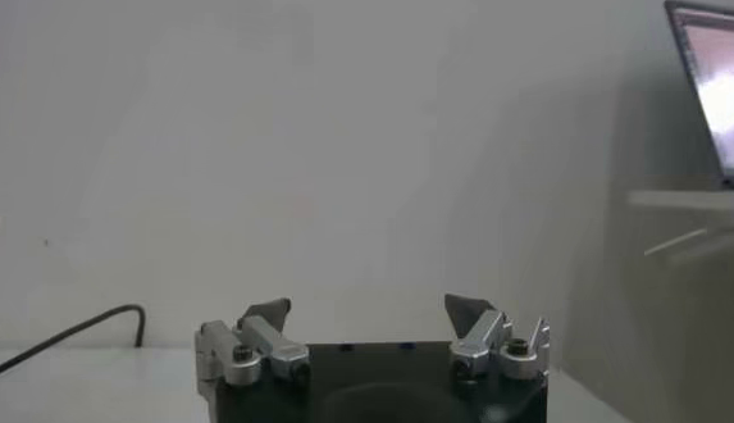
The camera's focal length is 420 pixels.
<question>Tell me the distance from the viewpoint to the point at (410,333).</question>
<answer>0.584 m</answer>
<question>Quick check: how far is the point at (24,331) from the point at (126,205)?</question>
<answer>0.198 m</answer>
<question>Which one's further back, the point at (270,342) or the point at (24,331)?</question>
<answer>The point at (24,331)</answer>
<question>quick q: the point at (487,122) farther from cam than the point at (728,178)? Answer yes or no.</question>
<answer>Yes</answer>
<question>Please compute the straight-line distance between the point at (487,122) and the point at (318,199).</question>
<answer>0.254 m</answer>
